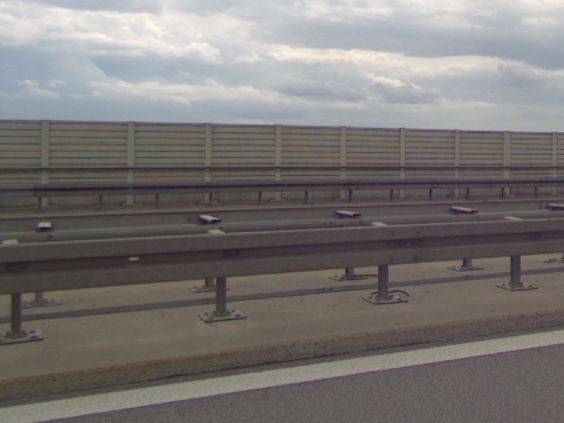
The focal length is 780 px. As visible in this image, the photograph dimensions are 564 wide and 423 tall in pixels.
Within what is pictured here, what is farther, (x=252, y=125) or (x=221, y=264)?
(x=252, y=125)

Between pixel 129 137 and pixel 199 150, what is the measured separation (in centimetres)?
182

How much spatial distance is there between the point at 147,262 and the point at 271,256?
0.85 meters

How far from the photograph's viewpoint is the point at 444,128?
2474 centimetres

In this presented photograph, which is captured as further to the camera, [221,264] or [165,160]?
[165,160]

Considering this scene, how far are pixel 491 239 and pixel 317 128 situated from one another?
56.5ft

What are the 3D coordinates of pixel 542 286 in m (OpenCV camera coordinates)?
(2.23, 0.65, 6.49)

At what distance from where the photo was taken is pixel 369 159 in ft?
78.5

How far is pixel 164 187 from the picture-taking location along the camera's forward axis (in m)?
22.2

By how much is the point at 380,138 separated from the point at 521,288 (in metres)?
17.9

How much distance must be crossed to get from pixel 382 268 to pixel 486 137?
18866mm

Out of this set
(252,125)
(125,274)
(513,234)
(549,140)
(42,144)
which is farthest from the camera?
(549,140)

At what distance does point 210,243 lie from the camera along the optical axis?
5755 mm

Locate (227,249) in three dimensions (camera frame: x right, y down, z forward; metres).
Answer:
(-0.35, 0.25, 5.73)

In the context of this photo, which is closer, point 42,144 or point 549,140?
point 42,144

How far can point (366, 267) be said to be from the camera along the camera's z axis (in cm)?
764

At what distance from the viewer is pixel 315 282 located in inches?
269

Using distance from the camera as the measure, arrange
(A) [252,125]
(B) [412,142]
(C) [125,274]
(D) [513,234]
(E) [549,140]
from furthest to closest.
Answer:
(E) [549,140] > (B) [412,142] > (A) [252,125] > (D) [513,234] > (C) [125,274]

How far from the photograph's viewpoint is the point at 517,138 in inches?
1009

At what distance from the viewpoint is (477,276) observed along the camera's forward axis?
7.01m

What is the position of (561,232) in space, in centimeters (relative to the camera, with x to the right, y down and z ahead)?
(246, 20, 663)

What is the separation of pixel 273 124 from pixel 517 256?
15.3 meters

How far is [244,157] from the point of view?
22.7 meters
